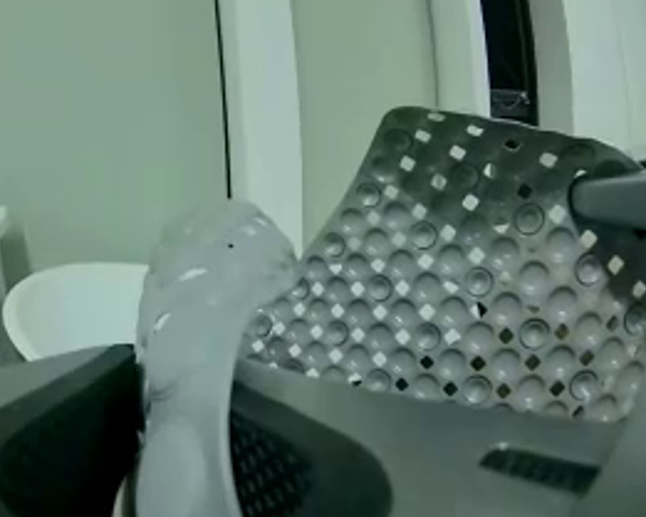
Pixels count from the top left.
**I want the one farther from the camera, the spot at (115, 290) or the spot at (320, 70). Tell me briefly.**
The spot at (320, 70), I'd say.

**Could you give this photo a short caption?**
Gripper view of a bumpy mat in a pale room

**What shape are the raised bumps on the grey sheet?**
They are round, like little domes.

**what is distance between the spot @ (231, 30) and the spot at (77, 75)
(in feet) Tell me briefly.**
1.9 ft

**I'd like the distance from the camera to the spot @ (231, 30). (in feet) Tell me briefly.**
3.7 ft, roughly.

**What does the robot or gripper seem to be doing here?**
It seems to be handling a flexible mat with rows of bumps and small holes.

